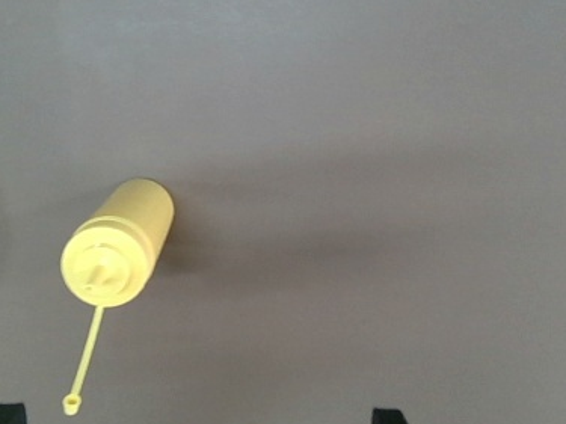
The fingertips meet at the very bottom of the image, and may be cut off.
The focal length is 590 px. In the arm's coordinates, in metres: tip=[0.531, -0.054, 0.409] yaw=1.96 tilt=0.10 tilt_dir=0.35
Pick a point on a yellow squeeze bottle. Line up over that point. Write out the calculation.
Yellow squeeze bottle: at (118, 249)
Going straight down, the gripper lands at: (229, 179)
Gap right in the image: about -0.076 m
Gap up in the image: about -0.022 m
Image right, in the arm's axes = (cos(yaw), sin(yaw)) = (cos(1.96), sin(1.96)) = (-0.379, 0.925)
Image up, in the arm's axes = (-sin(yaw), cos(yaw)) = (-0.925, -0.379)
Move = gap right * image right + gap up * image up = -0.076 * (-0.379, 0.925) + (-0.022) * (-0.925, -0.379) = (0.049, -0.062) m
Goal = tip + move = (0.531, -0.054) + (0.049, -0.062) = (0.580, -0.116) m
Distance to move = sqrt(0.049^2 + (-0.062)^2) = 0.079 m
Lined up before the move (within 0.02 m)? 0.079 >= 0.02, so no
